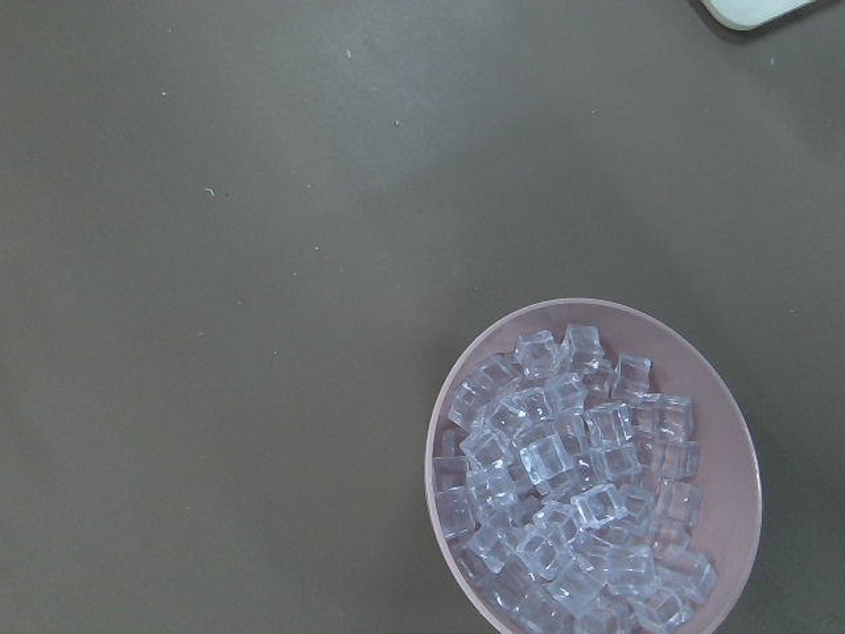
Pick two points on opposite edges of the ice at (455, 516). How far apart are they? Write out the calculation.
Physical span ≈ 2.4 cm
Endpoints: (449, 491), (460, 534)
Apparent span = √((460 - 449)² + (534 - 491)²) = 44 px
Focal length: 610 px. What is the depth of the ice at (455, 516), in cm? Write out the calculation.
Depth = focal length · physical span / apparent span = 610 · 2.4 / 44 = 33.3 cm
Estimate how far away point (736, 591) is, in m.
0.33
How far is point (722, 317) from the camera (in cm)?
49.9
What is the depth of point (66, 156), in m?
0.42
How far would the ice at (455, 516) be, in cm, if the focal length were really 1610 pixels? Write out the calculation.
Depth = focal length · physical span / apparent span = 1610 · 2.4 / 44 = 87.8 cm
